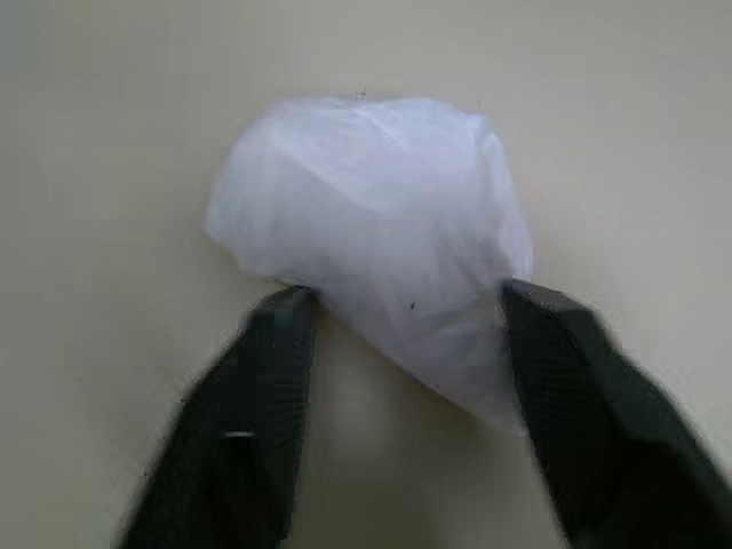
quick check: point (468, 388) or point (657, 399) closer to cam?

It looks like point (657, 399) is nearer.

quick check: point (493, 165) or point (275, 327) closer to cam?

It looks like point (275, 327) is nearer.

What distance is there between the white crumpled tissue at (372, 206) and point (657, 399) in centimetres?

About 5.8 cm.

